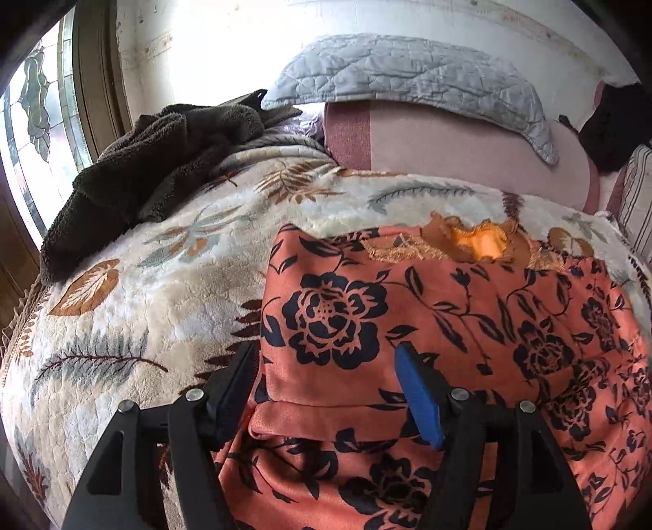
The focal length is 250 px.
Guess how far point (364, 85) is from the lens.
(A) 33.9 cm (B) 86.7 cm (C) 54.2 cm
A
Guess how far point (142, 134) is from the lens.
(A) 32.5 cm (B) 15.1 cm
A
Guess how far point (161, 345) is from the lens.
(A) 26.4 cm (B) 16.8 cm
B
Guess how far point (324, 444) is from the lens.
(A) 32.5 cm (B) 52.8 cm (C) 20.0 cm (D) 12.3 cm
D
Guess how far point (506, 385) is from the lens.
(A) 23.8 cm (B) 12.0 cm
B
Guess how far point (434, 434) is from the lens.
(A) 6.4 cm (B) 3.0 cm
A
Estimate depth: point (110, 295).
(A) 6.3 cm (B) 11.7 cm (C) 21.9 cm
C
